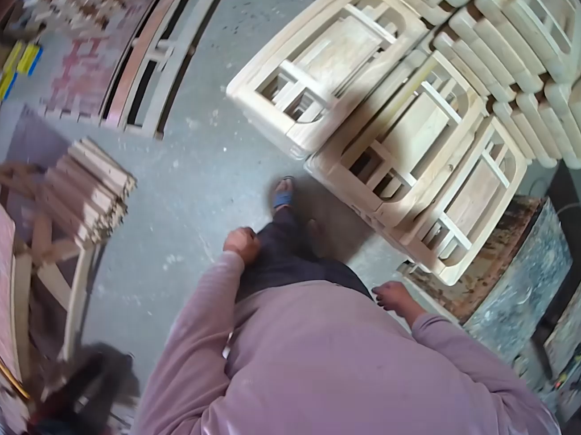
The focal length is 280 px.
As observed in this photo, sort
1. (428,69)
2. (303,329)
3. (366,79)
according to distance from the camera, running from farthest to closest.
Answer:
1. (428,69)
2. (366,79)
3. (303,329)

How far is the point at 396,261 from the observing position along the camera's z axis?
1.312m

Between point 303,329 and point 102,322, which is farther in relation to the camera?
point 102,322

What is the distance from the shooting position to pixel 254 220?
1254 mm

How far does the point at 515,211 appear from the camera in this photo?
2.717 feet

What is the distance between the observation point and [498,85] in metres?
0.543

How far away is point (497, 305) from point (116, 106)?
179.9cm

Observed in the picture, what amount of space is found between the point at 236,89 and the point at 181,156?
28.82 inches

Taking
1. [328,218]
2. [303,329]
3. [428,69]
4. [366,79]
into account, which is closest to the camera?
[303,329]

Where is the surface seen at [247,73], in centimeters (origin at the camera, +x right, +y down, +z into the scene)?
(-10.4, -35.0, 59.3)

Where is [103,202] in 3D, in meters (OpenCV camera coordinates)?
(-0.870, -0.076, 1.063)

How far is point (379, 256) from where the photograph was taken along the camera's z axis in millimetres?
1278

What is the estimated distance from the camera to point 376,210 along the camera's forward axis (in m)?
0.689

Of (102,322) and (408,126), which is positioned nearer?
(408,126)

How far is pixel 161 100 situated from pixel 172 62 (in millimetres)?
195

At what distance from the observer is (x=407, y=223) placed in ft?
2.526

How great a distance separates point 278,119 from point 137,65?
97.3 cm

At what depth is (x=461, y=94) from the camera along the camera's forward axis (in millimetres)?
682

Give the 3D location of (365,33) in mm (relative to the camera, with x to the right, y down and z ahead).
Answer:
(193, -487, 585)

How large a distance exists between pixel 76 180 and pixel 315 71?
1220mm

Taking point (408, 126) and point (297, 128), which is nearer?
point (297, 128)

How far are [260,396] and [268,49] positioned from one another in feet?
2.279

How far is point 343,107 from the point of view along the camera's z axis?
571mm
